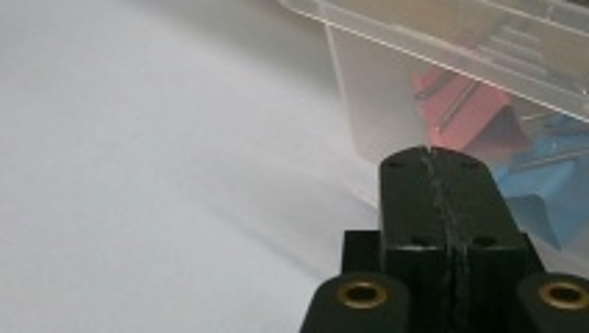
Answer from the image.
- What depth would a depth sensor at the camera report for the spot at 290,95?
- 246 mm
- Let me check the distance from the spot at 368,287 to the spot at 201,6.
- 248 mm
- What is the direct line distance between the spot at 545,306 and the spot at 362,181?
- 144 mm
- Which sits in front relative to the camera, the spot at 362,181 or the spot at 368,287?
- the spot at 368,287
